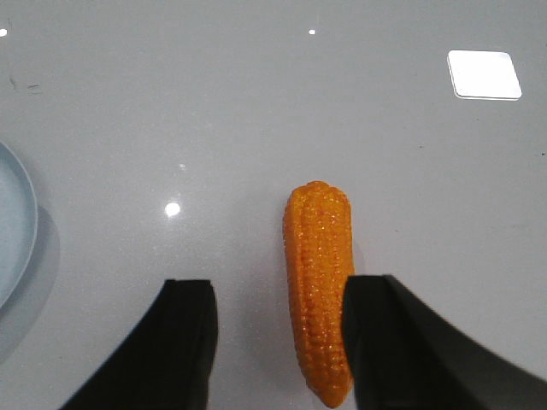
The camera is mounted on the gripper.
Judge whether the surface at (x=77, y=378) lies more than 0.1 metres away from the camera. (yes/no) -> yes
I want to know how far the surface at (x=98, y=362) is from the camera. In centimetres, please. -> 26.4 centimetres
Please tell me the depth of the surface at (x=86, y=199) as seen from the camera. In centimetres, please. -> 32.5 centimetres
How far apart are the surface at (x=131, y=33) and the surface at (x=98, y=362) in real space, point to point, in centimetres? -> 31.4 centimetres
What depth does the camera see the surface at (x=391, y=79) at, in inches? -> 15.5 inches
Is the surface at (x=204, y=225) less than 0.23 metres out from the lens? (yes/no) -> no
